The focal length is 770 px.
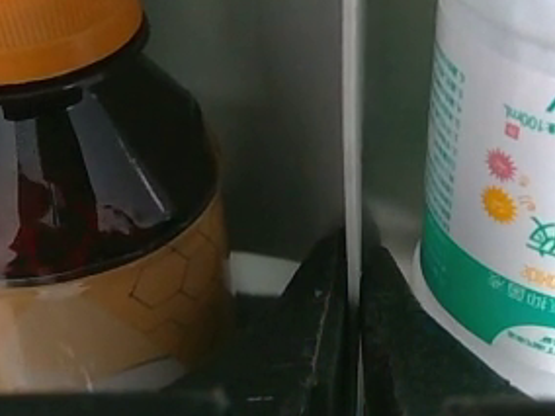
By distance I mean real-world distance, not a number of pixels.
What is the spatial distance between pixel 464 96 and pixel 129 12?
0.181ft

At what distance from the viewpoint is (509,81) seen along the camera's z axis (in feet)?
0.369

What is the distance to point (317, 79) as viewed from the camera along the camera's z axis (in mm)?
168

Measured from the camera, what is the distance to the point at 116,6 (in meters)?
0.119

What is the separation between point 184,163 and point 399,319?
2.01 inches

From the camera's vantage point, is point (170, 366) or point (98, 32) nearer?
point (98, 32)

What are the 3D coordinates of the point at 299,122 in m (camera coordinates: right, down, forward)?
(0.005, -0.020, 0.175)

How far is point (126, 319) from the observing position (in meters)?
0.132

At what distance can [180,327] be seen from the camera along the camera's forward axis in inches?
5.46

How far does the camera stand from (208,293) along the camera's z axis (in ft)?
0.467

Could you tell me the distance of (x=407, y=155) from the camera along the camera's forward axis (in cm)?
17.3

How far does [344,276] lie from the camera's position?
119 mm

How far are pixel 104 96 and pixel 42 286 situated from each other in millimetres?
32

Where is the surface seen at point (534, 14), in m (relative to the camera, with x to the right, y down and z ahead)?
(0.036, -0.027, 0.103)

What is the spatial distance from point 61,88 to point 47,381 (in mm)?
52

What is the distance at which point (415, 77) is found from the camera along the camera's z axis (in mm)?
165

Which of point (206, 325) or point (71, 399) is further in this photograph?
point (206, 325)

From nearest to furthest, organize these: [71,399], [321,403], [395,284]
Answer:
[71,399], [321,403], [395,284]

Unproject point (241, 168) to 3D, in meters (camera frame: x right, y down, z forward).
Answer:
(-0.008, -0.009, 0.183)

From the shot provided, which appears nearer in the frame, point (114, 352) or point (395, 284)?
point (395, 284)

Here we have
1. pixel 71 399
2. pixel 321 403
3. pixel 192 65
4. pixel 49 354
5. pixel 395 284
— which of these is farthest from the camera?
pixel 192 65

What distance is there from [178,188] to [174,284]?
0.017m

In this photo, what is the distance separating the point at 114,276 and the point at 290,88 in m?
0.065
